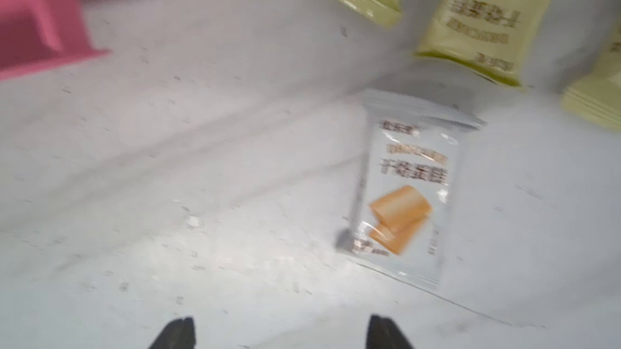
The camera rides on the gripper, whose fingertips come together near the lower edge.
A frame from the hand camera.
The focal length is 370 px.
Counting only the direction the gripper points, the white packet at (406, 193) is ahead of the jaw tips by 3.7 in.
To be in line with the white packet at (406, 193), the fingertips should slide 2.4 in to the right.
